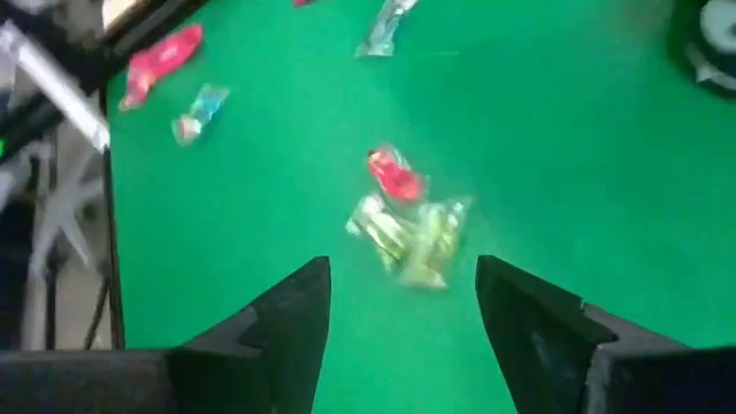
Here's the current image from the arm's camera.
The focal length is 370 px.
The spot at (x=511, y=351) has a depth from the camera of 0.085 meters.
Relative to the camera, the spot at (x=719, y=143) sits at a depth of 0.210 meters.
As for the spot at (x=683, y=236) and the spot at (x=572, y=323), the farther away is the spot at (x=683, y=236).
